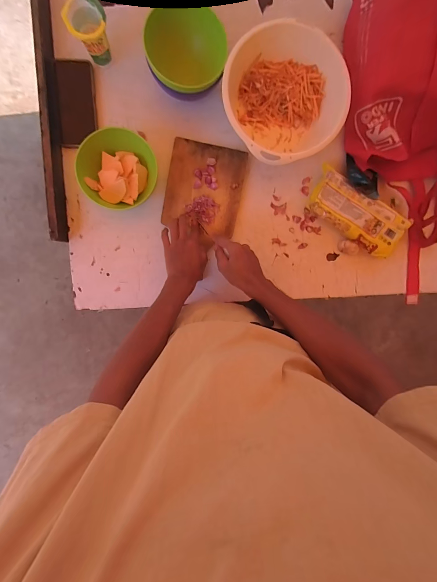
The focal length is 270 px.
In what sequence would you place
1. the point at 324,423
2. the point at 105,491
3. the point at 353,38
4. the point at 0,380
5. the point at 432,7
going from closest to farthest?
1. the point at 105,491
2. the point at 324,423
3. the point at 432,7
4. the point at 353,38
5. the point at 0,380

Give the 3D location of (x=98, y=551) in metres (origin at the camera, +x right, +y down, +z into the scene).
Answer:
(-0.068, 0.149, 0.156)

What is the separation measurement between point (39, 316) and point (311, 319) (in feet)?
4.416

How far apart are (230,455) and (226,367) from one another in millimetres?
103

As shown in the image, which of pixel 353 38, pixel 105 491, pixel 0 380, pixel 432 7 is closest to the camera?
pixel 105 491

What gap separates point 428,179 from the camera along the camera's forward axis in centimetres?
63.3

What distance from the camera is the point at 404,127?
577 millimetres

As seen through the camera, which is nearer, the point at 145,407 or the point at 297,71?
the point at 145,407

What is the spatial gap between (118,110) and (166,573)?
0.700 m

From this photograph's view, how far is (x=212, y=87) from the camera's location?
563 millimetres

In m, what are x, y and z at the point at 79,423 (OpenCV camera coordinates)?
(-0.129, 0.122, 0.251)

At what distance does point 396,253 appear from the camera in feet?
2.152

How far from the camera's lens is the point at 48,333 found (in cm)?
133.2

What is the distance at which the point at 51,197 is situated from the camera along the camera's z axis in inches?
21.63

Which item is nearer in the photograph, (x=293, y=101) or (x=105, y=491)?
(x=105, y=491)

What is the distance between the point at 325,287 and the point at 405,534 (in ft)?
1.774

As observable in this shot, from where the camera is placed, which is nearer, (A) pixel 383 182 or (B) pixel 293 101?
(B) pixel 293 101

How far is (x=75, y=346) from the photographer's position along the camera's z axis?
1363 mm

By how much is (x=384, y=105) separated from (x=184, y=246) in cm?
49.6

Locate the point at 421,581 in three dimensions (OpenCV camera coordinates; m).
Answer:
(0.100, 0.143, 0.134)

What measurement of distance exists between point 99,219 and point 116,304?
189mm

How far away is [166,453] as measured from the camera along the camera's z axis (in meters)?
0.212

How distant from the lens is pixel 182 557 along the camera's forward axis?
0.147 metres
